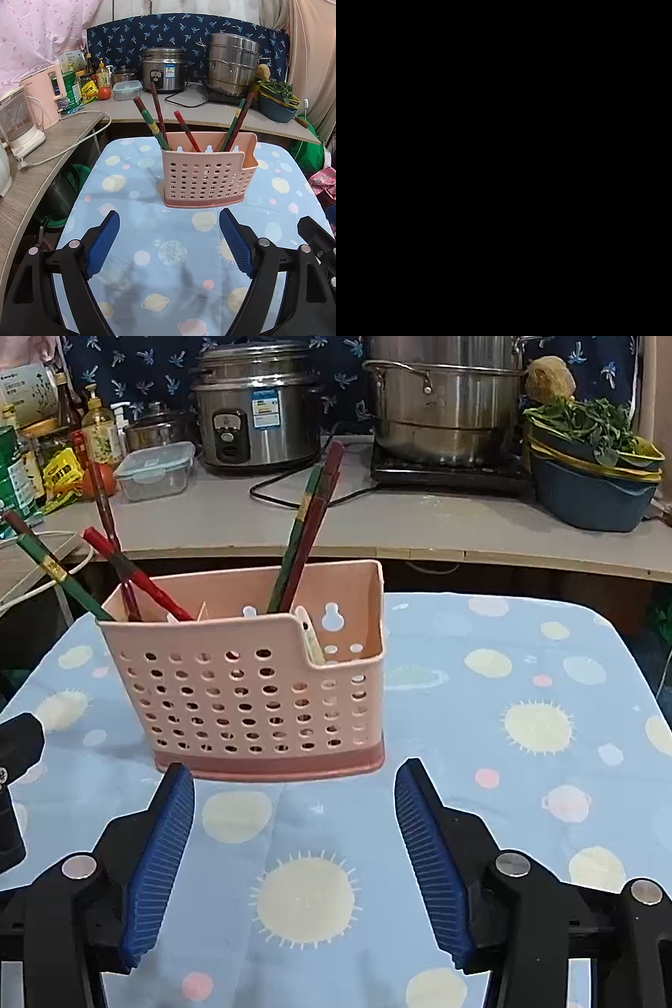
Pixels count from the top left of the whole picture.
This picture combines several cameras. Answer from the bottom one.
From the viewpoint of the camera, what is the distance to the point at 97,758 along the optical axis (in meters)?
0.38

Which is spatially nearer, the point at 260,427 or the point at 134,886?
the point at 134,886

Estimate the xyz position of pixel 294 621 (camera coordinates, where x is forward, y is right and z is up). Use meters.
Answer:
(0.270, -0.024, 0.029)

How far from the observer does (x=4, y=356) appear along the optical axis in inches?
29.33

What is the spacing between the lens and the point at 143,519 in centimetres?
71.8

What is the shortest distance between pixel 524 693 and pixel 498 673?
0.04m

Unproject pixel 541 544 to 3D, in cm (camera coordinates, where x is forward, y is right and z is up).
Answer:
(60.4, 28.9, 17.3)

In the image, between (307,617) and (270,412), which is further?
(270,412)

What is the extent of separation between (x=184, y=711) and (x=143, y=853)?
0.25 metres

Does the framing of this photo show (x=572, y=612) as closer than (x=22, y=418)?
Yes

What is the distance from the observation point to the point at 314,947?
25.5 centimetres

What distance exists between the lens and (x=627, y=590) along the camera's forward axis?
691 mm

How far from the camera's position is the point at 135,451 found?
0.87 meters

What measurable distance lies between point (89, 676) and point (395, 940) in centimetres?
40.7

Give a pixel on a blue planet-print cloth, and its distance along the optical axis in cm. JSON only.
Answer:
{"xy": [522, 832], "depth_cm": 30.5}

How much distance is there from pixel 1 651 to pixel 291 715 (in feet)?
2.08

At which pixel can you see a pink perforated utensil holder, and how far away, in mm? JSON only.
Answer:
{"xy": [246, 687], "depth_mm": 301}

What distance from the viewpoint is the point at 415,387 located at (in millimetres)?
642

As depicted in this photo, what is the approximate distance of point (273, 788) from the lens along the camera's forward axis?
34.8cm
